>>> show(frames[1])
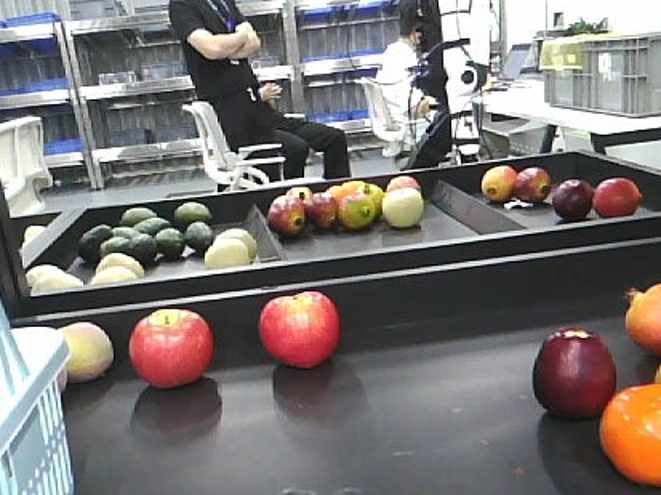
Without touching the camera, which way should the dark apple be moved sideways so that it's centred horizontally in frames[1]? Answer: left
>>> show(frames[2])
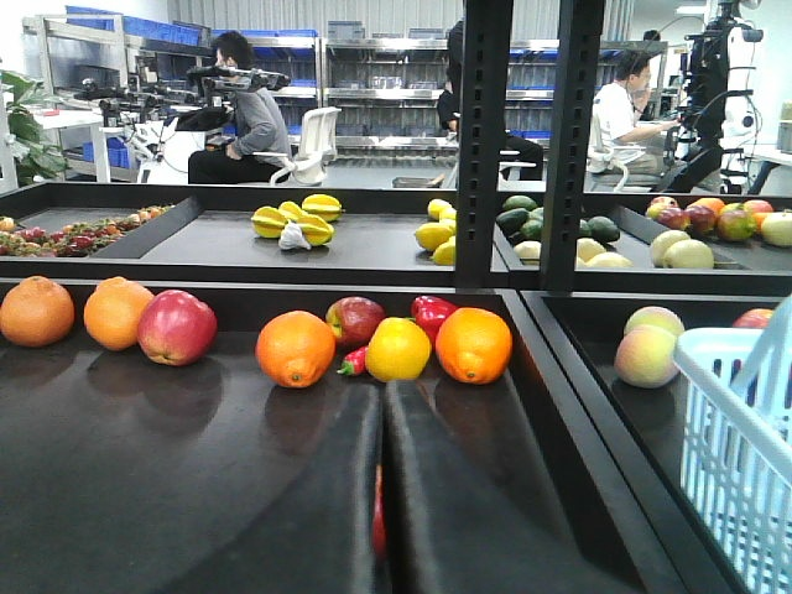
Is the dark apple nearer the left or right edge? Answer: left
